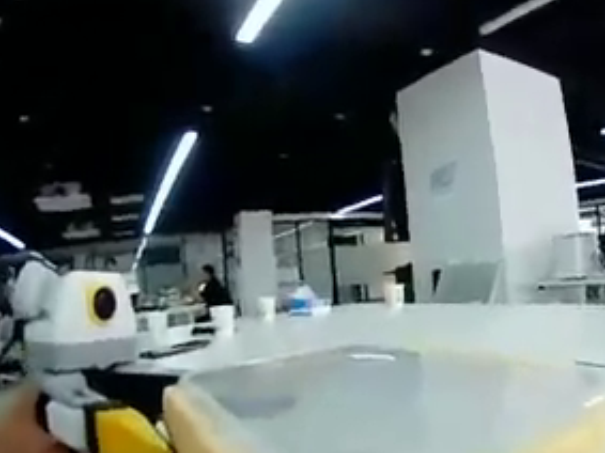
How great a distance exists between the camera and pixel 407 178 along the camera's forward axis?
384.9 centimetres

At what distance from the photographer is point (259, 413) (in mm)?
141

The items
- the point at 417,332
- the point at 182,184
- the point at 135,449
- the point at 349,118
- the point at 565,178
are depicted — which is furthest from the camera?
the point at 182,184

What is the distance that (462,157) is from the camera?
3.245 m

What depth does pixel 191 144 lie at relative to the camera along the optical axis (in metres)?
4.907

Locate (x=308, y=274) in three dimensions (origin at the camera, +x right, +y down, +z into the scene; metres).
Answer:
(0.082, 0.612, 5.734)

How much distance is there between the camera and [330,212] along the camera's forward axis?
19.122 feet

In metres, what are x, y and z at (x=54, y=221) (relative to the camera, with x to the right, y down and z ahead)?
(-3.782, -0.255, 6.102)

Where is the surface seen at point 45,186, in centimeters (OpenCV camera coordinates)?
(-349.4, -68.7, 538.8)

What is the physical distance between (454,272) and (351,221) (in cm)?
361.5

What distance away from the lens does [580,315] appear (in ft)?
2.754

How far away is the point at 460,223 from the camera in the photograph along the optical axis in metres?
3.253

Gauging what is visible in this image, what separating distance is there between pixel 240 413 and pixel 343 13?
3372 millimetres

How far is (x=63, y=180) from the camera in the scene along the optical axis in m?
5.337

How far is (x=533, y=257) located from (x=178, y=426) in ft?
10.694

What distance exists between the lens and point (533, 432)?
94 mm

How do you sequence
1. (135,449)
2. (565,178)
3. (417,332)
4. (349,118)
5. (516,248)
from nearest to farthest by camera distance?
(135,449) → (417,332) → (516,248) → (565,178) → (349,118)

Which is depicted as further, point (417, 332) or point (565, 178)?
point (565, 178)

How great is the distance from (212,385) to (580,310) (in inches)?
39.21

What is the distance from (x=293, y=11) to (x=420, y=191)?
70.91 inches

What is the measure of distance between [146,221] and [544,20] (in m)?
5.304

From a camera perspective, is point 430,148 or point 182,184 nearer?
point 430,148

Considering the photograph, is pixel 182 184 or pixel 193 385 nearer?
pixel 193 385
